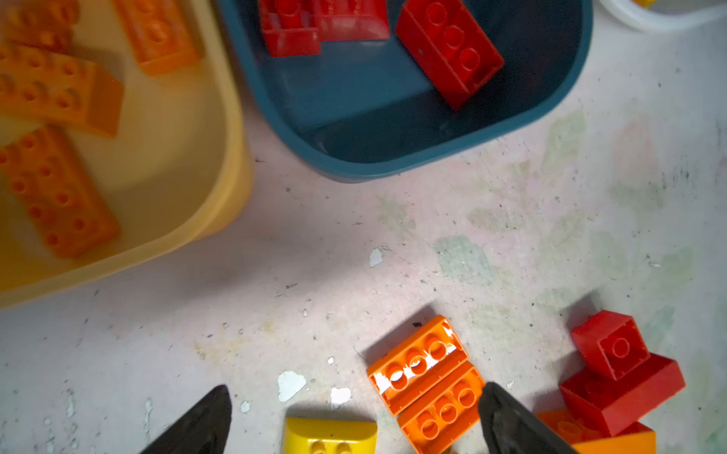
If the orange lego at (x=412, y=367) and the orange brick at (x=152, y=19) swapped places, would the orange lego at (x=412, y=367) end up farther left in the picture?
yes
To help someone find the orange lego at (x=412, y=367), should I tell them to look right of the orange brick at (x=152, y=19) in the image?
yes
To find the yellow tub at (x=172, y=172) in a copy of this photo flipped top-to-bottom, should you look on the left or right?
left
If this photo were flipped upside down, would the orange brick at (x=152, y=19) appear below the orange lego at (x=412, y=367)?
yes
